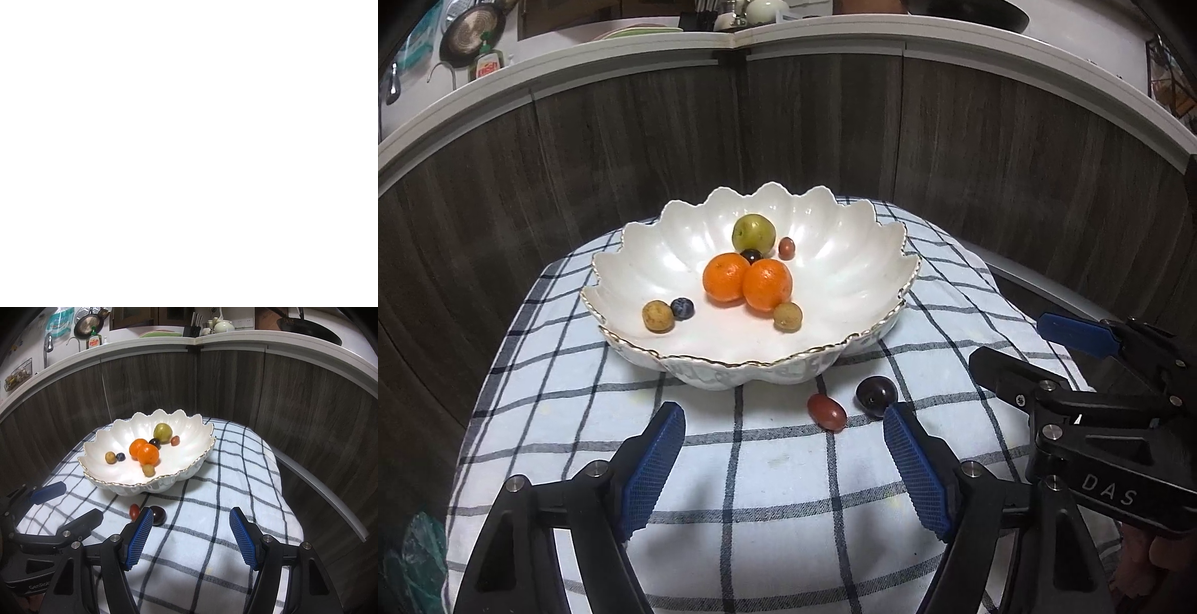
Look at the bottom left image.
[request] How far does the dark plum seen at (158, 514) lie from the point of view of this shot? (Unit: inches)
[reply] 7.4 in
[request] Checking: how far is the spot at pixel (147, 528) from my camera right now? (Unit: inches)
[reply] 4.0 in
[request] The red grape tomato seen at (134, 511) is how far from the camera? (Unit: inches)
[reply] 7.9 in
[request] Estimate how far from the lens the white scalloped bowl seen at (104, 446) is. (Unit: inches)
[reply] 12.2 in
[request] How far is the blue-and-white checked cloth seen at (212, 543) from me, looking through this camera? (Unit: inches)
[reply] 6.8 in
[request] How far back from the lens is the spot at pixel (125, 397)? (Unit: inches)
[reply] 20.7 in
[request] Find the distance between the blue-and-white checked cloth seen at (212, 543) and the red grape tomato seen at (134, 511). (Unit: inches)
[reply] 4.8 in
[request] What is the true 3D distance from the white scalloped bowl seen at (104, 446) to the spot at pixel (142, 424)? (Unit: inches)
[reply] 4.9 in
